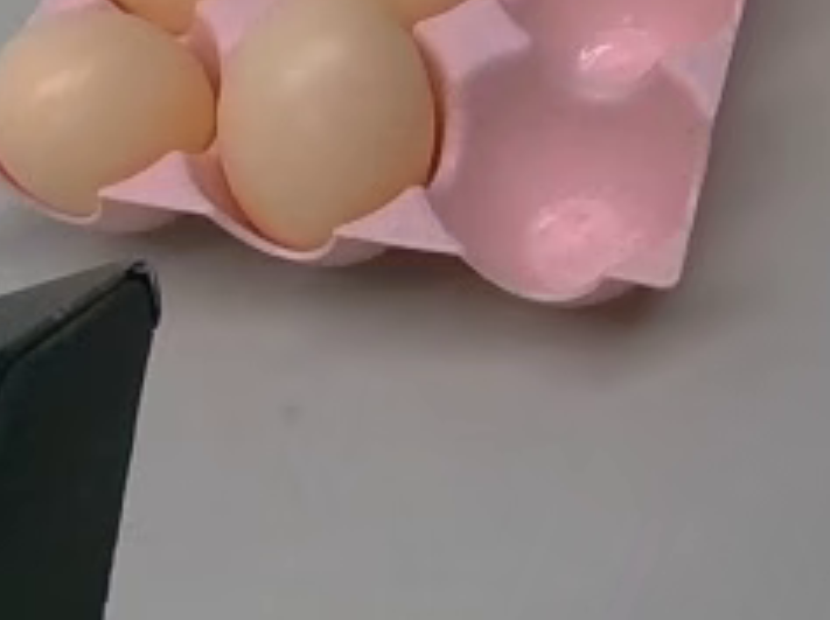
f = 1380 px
> Can the hand, opened 20 millimeters, get around the egg seen at x=323, y=96?
[A] Yes
[B] No
B
